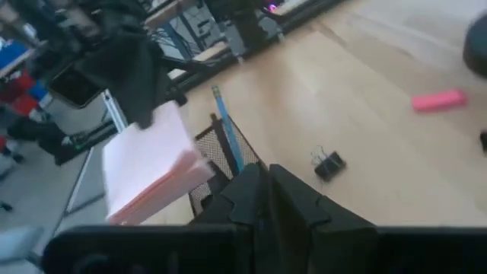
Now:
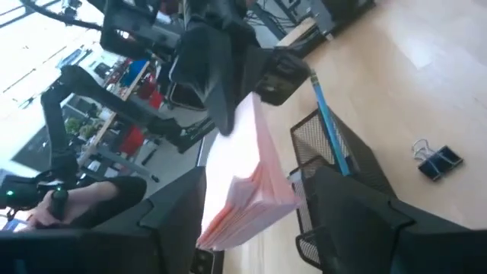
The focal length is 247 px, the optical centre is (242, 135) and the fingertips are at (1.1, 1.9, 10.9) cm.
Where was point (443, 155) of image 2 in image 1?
[332, 159]
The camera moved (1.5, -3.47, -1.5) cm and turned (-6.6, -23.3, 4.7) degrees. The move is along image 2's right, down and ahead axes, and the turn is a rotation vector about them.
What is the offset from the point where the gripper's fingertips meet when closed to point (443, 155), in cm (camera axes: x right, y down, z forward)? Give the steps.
In image 1: (332, 159)
Lens distortion: small
Corrected for the turn = (332, 159) rotated by (6.6, 23.3, -4.7) degrees = (475, 118)
Shift in y = 118 - 155 = -37 px
Pixels from centre = 118 - 135 = -17 px
Depth = (focal length * move down - pixels from centre * move ahead) / shift = (247 * (-3.47) - (-17) * (-1.5)) / (-37) = (-857.09 - 25.5) / (-37) = -882.59 / (-37) = 23.9 cm
Right of the camera ≈ 19.7 cm
Down from the camera ≈ 1.9 cm
Offset = (right, down, depth) - fingertips = (19.7, 1.9, 23.9) - (1.1, 1.9, 10.9) = (18.6, 0.0, 13.0) cm
Between the fingers? no
